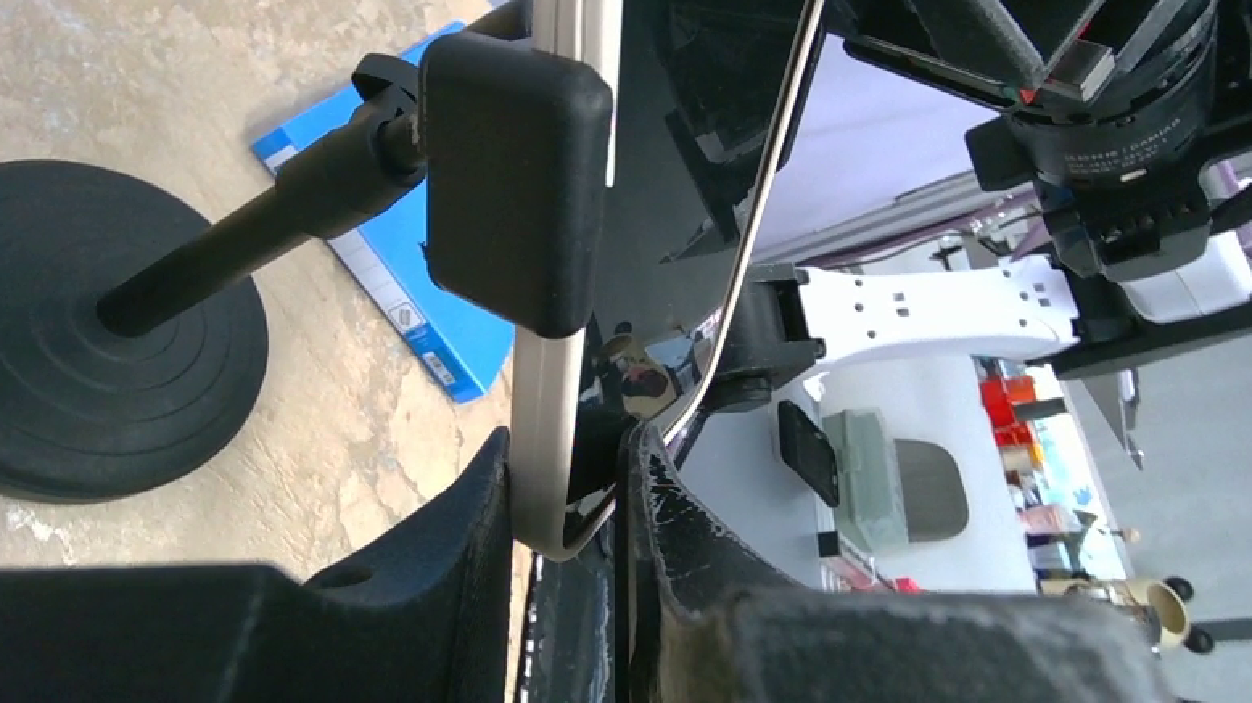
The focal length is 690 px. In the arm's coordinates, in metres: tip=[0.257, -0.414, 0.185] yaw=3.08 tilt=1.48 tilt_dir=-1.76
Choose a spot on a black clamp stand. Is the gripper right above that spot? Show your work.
Black clamp stand: pixel (98, 362)
Where the gripper would land: (582, 442)
Gap right in the picture ≈ -0.048 m
Gap up in the picture ≈ 0.048 m
Picture right, in the arm's axes = (cos(yaw), sin(yaw)) = (cos(3.08), sin(3.08)) = (-0.998, 0.062)
Picture up, in the arm's axes = (-sin(yaw), cos(yaw)) = (-0.062, -0.998)
Move = gap right × picture right + gap up × picture up = -0.048 × (-0.998, 0.062) + 0.048 × (-0.062, -0.998) = (0.045, -0.051) m
New position = tip + move = (0.257, -0.414) + (0.045, -0.051) = (0.302, -0.465) m
Distance to move = √(0.045² + (-0.051)²) = 0.068 m
Lined up (within 0.02 m)? 0.068 ≥ 0.02, so no
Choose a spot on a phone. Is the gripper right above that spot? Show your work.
Phone: pixel (681, 8)
Where the gripper would land: (582, 442)
Gap right in the picture ≈ -0.050 m, ignoring height (the point only appears right of the landing spot because of the viewpoint)
Gap up in the picture ≈ 0.042 m
Picture right, in the arm's axes = (cos(yaw), sin(yaw)) = (cos(3.08), sin(3.08)) = (-0.998, 0.062)
Picture up, in the arm's axes = (-sin(yaw), cos(yaw)) = (-0.062, -0.998)
Move = gap right × picture right + gap up × picture up = -0.050 × (-0.998, 0.062) + 0.042 × (-0.062, -0.998) = (0.047, -0.045) m
New position = tip + move = (0.257, -0.414) + (0.047, -0.045) = (0.304, -0.459) m
Distance to move = √(0.047² + (-0.045)²) = 0.065 m
Lined up (within 0.02 m)? 0.065 ≥ 0.02, so no
